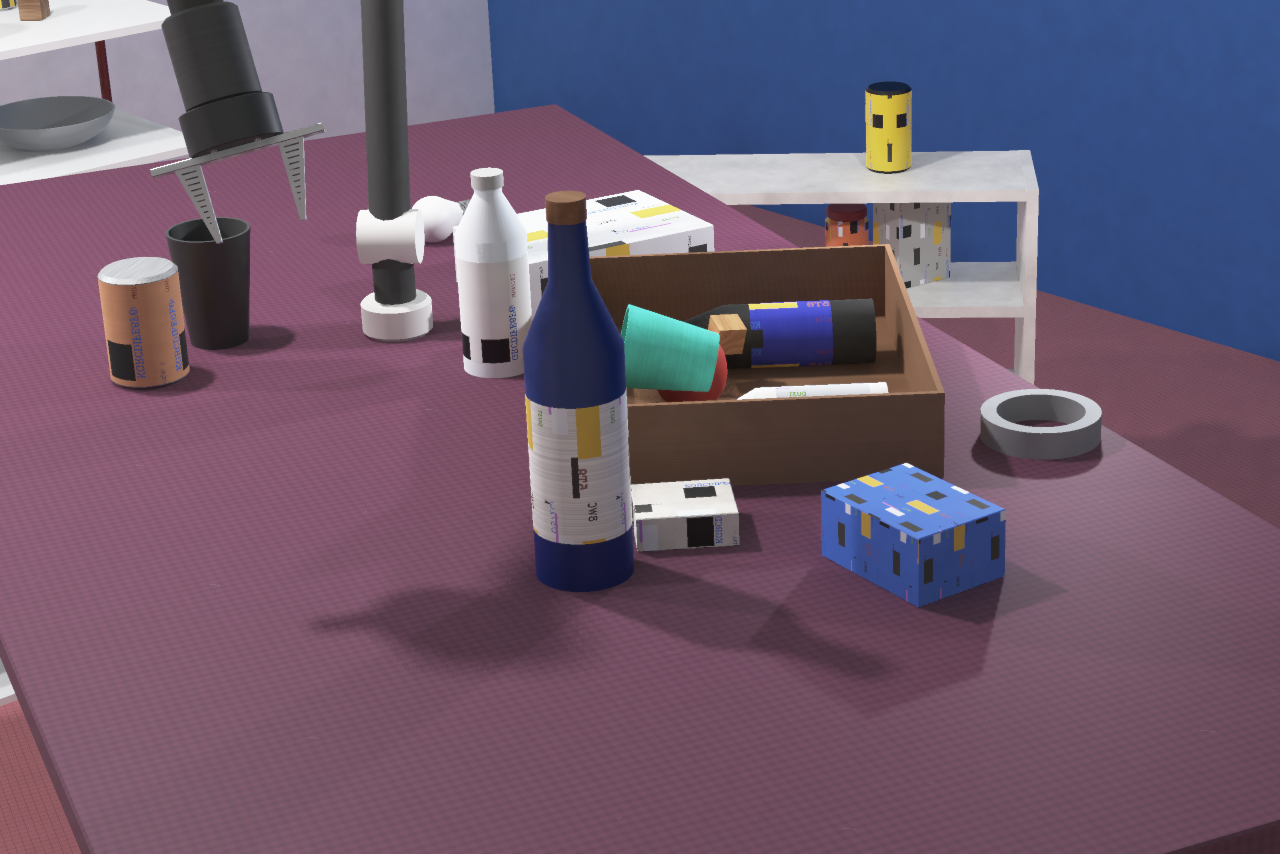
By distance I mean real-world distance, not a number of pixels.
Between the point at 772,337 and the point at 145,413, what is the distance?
580 millimetres

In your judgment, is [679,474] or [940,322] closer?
[679,474]

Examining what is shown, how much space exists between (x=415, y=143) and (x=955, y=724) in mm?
1609

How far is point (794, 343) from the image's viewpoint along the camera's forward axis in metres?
2.214

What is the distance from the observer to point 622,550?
183.2 centimetres

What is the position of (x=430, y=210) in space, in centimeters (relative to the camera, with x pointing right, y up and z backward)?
(-22.9, 23.6, -262.6)

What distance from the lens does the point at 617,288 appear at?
2.354 metres

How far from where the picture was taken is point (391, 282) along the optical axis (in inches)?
92.54

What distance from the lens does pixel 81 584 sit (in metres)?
1.876

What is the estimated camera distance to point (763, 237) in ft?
8.620

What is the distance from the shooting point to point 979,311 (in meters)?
3.460

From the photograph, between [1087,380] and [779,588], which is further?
[1087,380]

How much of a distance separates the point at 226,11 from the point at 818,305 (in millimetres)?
664

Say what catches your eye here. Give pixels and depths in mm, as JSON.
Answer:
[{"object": "cup", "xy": [213, 280], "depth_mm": 2327}, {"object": "box", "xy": [684, 515], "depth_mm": 1882}]

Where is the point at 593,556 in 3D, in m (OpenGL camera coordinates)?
(-0.035, -0.098, -1.818)

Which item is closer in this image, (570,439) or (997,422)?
(570,439)

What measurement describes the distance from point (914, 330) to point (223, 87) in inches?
26.17

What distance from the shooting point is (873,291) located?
2359 mm
